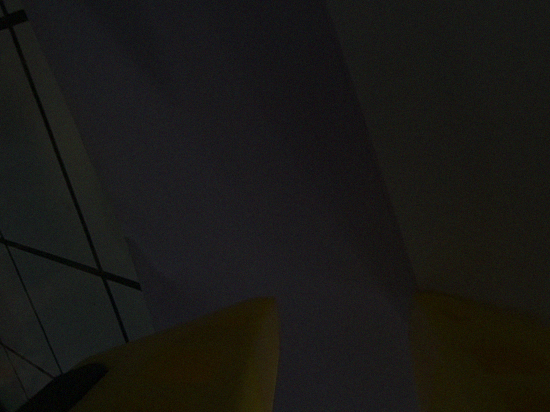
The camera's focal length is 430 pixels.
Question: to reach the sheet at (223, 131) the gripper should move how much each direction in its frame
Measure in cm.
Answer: 2.9 to the left; 3.1 up; 3.0 forward

